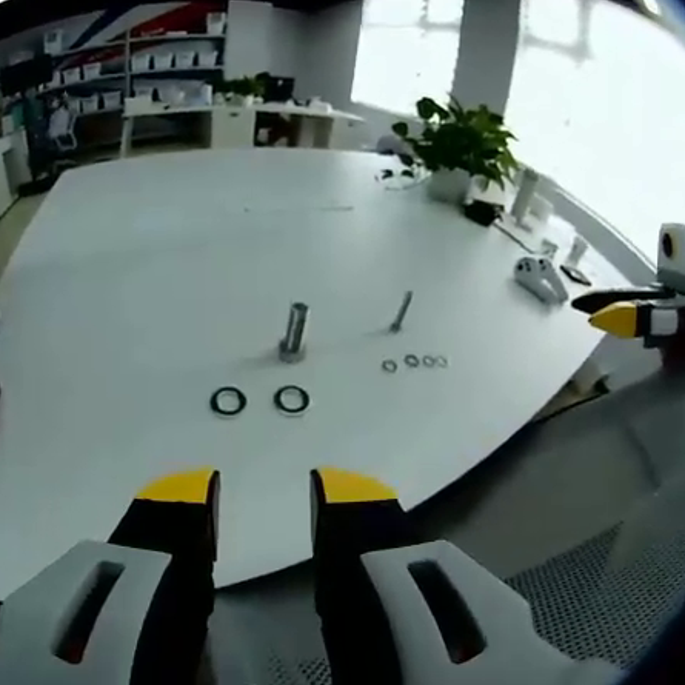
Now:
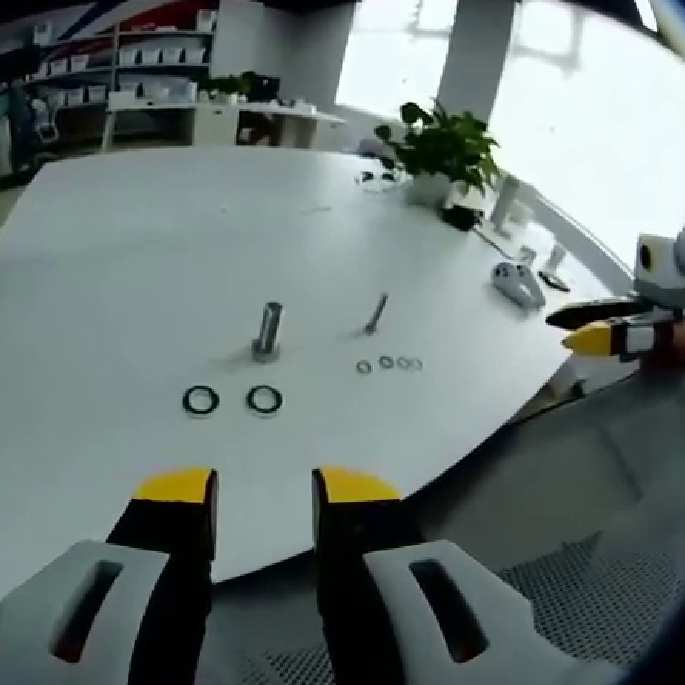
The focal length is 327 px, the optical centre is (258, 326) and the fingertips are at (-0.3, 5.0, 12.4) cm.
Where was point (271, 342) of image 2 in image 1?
[298, 342]
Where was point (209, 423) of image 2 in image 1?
[236, 423]
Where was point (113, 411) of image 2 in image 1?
[139, 414]
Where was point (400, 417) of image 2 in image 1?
[426, 415]
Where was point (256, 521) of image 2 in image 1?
[274, 521]
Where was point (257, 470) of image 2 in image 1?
[284, 470]
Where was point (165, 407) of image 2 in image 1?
[191, 408]
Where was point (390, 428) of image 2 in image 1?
[416, 426]
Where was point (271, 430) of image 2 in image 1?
[299, 430]
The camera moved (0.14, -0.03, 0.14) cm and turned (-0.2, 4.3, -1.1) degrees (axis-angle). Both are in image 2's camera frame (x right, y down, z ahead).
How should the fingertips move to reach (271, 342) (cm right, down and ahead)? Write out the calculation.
In image 1: (298, 342)
Lens distortion: small
Corrected for the turn = (298, 342) rotated by (0.2, -4.3, 1.1) degrees = (273, 341)
Parallax in x = 273 − 271 = 2 px, too small to triangulate
Depth ≈ 34.1 cm
Right of the camera = (x − centre x) × depth ÷ focal length = (271 − 258) × 34.1 ÷ 327 = 1.4 cm
Down from the camera = (y − centre y) × depth ÷ focal length = (342 − 326) × 34.1 ÷ 327 = 1.7 cm
From the fingertips = (right, down, depth) − fingertips = (1.4, 1.7, 34.1) − (-0.3, 5.0, 12.4) = (1.7, -3.3, 21.7) cm
Between the fingers? no
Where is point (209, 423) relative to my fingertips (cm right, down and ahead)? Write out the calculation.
In image 1: (236, 423)
Lens distortion: small
Corrected for the turn = (236, 423) rotated by (0.2, -4.3, 1.1) degrees = (209, 422)
Parallax in y = 422 − 423 = -1 px, too small to triangulate
Depth ≈ 29.1 cm
Right of the camera ≈ -4.6 cm
Down from the camera ≈ 9.0 cm
From the fingertips = (right, down, depth) − fingertips = (-4.6, 9.0, 29.1) − (-0.3, 5.0, 12.4) = (-4.3, 4.0, 16.7) cm
Between the fingers? no
